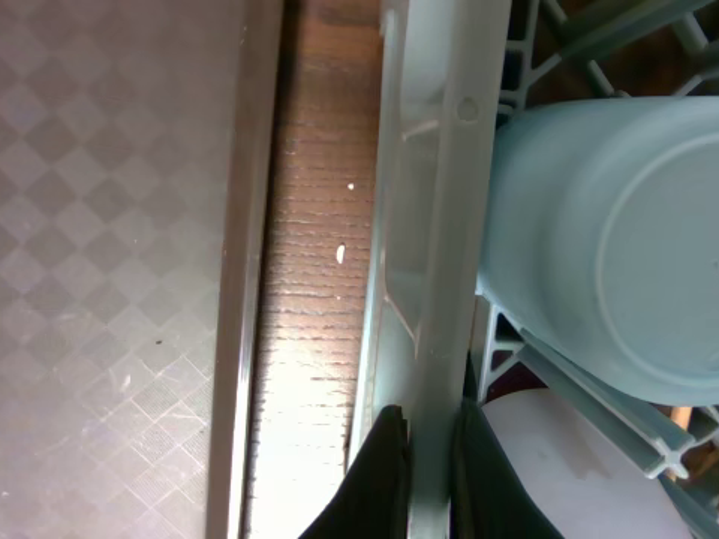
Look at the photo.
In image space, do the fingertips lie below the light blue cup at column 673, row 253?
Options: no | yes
yes
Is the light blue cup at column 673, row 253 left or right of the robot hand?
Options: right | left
right
